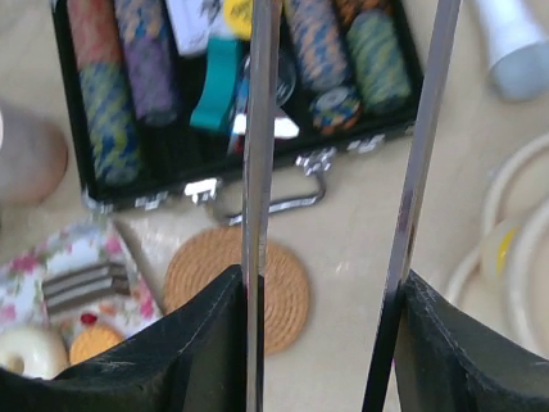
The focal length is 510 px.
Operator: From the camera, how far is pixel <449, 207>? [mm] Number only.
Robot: 407
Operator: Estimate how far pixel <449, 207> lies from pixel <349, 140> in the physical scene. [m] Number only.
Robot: 0.102
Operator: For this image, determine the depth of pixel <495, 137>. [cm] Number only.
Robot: 40.7
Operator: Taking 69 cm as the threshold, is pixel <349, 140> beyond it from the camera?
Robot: no
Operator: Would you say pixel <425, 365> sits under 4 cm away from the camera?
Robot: no
